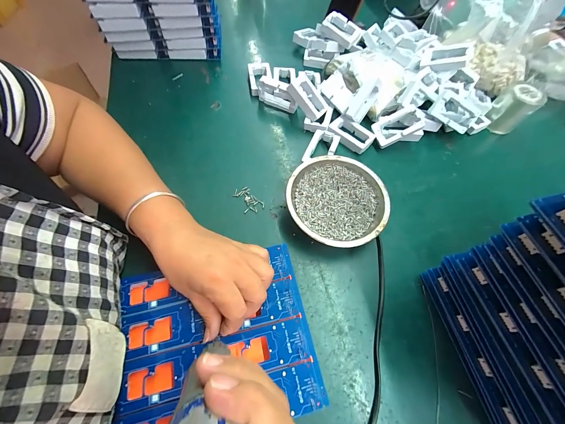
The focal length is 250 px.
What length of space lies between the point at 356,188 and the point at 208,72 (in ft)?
1.13

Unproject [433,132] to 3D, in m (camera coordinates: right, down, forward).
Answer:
(0.251, -0.131, 0.413)

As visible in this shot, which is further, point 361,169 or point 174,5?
point 174,5

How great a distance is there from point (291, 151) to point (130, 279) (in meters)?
0.27

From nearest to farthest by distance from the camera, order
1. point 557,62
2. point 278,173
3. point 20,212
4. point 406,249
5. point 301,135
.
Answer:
point 20,212 < point 406,249 < point 278,173 < point 301,135 < point 557,62

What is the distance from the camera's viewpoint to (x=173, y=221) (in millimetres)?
244

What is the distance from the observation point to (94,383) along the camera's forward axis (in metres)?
0.17

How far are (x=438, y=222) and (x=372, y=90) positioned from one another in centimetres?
21.7

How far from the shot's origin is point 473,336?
251 millimetres

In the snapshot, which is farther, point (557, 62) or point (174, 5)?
point (557, 62)

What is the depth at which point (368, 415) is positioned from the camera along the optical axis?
241 mm

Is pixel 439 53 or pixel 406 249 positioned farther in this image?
pixel 439 53

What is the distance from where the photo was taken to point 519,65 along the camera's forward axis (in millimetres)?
423

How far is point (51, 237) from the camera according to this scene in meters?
0.19

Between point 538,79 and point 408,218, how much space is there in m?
0.42

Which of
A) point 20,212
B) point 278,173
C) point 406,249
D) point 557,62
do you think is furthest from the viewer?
point 557,62

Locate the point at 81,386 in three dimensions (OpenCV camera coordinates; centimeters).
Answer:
(-13.3, 11.5, 16.5)

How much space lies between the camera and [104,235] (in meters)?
0.23

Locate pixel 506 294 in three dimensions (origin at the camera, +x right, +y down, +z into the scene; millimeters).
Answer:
(191, 71, 211)

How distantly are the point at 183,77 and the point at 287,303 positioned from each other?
420mm

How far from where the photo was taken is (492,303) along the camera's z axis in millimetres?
224

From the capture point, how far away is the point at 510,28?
1.242 feet

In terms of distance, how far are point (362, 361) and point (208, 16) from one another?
543mm
